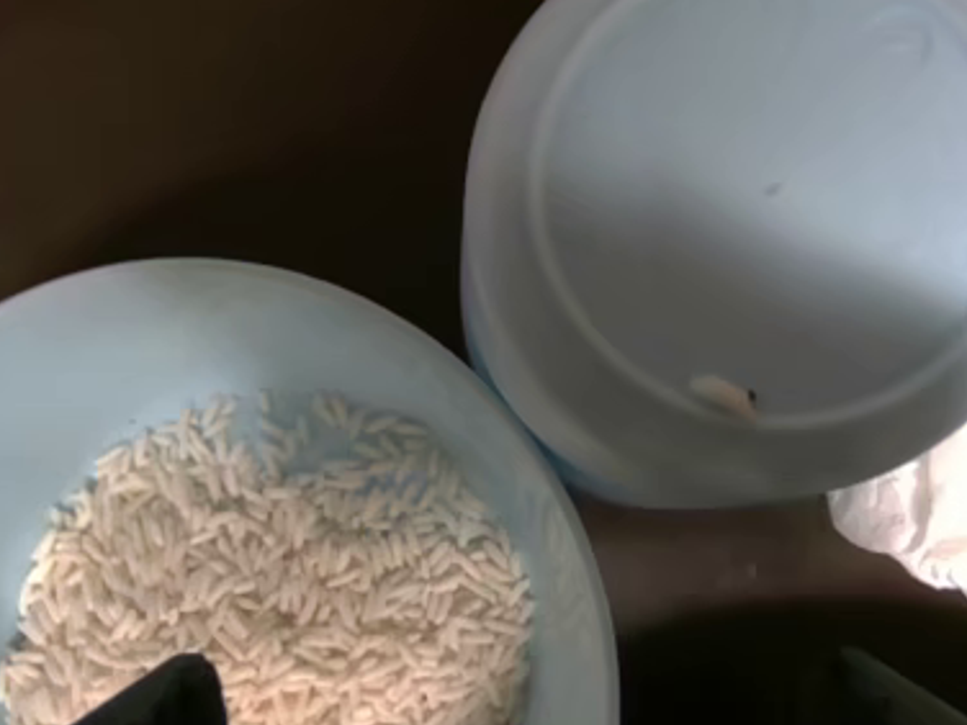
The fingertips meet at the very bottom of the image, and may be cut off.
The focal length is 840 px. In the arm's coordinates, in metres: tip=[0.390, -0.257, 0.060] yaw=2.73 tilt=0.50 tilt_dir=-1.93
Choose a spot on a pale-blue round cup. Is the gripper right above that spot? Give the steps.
Pale-blue round cup: pixel (83, 361)
Going straight down, the gripper lands at: (518, 602)
Gap right in the picture ≈ -0.066 m
Gap up in the picture ≈ 0.040 m
Picture right, in the arm's axes = (cos(yaw), sin(yaw)) = (cos(2.73), sin(2.73)) = (-0.916, 0.400)
Picture up, in the arm's axes = (-sin(yaw), cos(yaw)) = (-0.400, -0.916)
Move = gap right * picture right + gap up * picture up = -0.066 * (-0.916, 0.400) + 0.040 * (-0.400, -0.916) = (0.044, -0.063) m
Goal = tip + move = (0.390, -0.257) + (0.044, -0.063) = (0.434, -0.320) m
Distance to move = sqrt(0.044^2 + (-0.063)^2) = 0.077 m
Lined up (within 0.02 m)? 0.077 >= 0.02, so no
